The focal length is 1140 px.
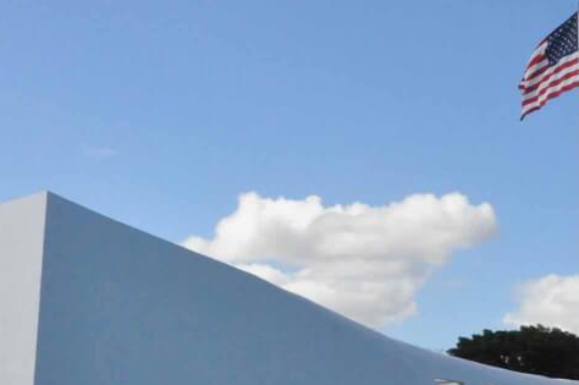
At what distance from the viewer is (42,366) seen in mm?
16011

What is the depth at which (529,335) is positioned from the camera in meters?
67.6

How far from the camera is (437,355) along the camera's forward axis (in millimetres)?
23545

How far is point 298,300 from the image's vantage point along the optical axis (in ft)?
66.6

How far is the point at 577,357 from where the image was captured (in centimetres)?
6633

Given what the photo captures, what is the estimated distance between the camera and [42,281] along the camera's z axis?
16.3 m

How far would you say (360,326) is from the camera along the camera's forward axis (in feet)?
71.3

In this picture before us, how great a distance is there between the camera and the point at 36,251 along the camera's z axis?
16.5m

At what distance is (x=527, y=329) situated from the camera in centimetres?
6841
